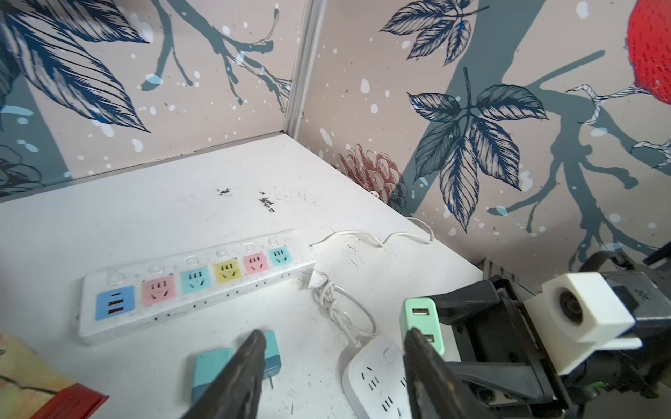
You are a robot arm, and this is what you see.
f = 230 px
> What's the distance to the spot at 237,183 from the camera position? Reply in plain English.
The depth of the spot at 237,183 is 21.6 in.
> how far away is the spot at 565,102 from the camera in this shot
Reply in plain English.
Relative to the camera, the spot at 565,102 sits at a depth of 17.4 in.
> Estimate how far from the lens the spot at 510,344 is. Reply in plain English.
The estimated depth of the spot at 510,344 from the camera is 7.6 in.
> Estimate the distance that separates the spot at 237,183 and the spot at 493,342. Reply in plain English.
As the crow flies, the spot at 237,183 to the spot at 493,342 is 20.6 in.
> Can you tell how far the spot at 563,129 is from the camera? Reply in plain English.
From where the picture was taken, the spot at 563,129 is about 18.1 in away.
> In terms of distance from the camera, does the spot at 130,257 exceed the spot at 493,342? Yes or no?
Yes
